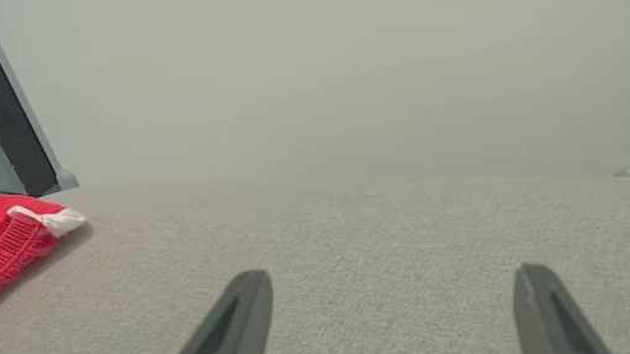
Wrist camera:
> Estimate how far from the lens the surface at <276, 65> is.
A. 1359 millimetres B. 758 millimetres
B
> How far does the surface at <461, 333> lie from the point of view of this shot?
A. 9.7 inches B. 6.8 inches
A
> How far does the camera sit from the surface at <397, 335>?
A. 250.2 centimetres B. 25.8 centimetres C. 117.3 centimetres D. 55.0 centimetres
B
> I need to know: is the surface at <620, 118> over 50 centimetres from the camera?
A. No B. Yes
B
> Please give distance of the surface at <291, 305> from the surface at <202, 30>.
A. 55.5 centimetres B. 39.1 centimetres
A
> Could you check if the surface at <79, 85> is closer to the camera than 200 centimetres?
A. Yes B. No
A
